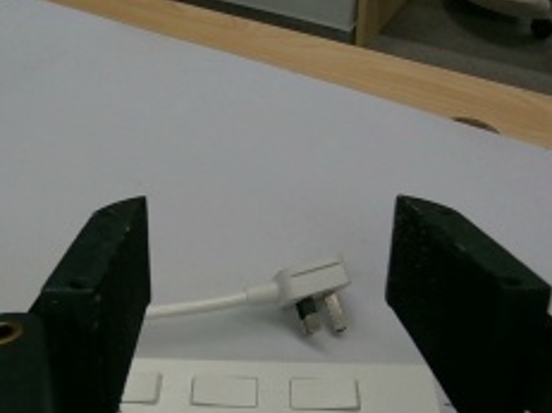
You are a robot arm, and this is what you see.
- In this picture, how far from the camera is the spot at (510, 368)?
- 77 mm.
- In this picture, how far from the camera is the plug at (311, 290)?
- 260 mm.
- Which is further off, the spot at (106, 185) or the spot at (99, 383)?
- The spot at (106, 185).
